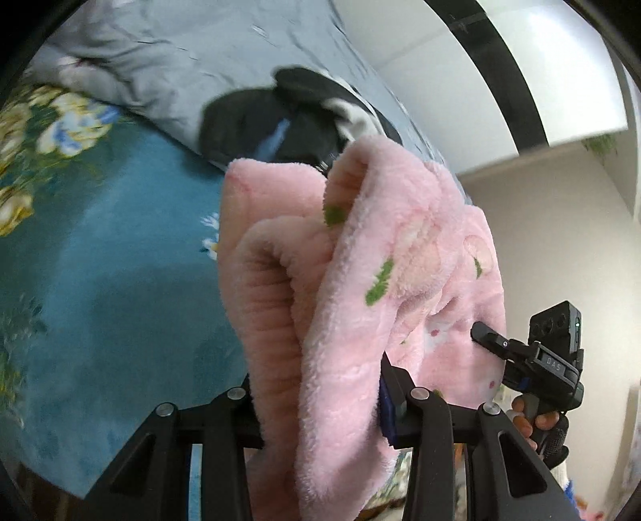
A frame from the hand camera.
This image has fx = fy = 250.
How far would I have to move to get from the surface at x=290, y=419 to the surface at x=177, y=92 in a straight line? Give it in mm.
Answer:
Estimated: 433 mm.
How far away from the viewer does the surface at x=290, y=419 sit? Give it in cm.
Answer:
Estimated at 7.4 cm.
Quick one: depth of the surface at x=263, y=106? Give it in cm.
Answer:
Roughly 31.0 cm from the viewpoint.
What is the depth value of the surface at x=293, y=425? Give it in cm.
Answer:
7.4 cm.
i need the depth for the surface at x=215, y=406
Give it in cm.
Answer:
The depth is 7.0 cm.
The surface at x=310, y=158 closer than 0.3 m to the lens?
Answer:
no
